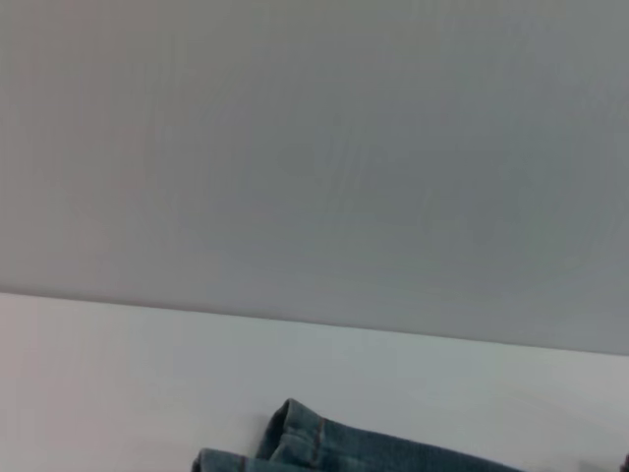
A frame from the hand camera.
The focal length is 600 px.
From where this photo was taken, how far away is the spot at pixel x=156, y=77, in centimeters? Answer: About 27 cm.
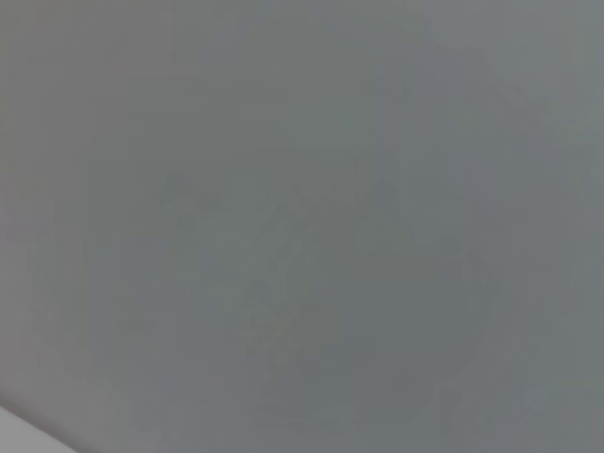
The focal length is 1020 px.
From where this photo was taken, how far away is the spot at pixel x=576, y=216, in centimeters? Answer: About 39 cm.
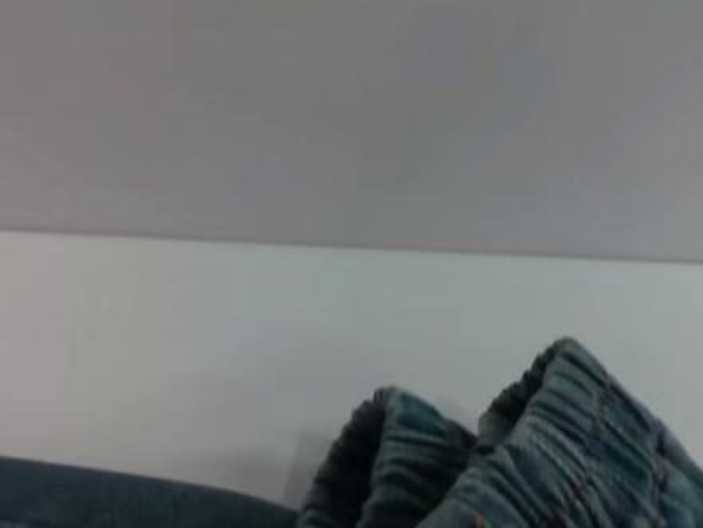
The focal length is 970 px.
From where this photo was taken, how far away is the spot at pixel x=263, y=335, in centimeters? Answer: About 33 cm.
